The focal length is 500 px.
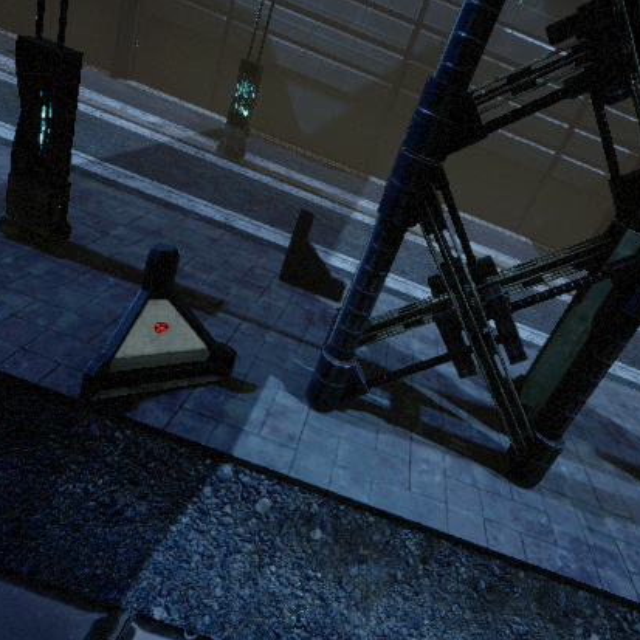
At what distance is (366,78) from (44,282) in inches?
531

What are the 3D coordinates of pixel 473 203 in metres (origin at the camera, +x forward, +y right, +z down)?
(17.57, 5.68, -4.31)

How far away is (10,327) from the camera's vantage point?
545 centimetres

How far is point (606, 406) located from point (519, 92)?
5.82 meters

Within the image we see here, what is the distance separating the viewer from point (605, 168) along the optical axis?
1601 cm

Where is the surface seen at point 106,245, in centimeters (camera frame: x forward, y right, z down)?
(748, -307, -111)

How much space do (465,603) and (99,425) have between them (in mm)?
3903

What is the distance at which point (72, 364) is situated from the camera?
5.26 metres

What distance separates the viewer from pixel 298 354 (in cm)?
666

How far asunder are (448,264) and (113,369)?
345 cm

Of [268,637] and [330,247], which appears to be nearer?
[268,637]

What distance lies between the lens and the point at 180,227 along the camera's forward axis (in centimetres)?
883

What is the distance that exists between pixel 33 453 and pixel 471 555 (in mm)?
4276

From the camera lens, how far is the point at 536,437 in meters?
5.50

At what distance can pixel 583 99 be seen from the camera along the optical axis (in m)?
15.2

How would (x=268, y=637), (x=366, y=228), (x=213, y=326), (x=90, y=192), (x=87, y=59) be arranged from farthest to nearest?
(x=87, y=59), (x=366, y=228), (x=90, y=192), (x=213, y=326), (x=268, y=637)

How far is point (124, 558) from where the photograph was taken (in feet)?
15.3

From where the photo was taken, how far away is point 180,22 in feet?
54.4

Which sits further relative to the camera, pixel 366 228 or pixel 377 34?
pixel 377 34

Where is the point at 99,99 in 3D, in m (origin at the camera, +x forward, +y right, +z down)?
(14.25, -6.12, -6.25)

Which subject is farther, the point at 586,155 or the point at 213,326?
the point at 586,155

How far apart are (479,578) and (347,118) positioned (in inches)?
614

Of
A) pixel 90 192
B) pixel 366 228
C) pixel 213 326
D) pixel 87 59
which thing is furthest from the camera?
pixel 87 59
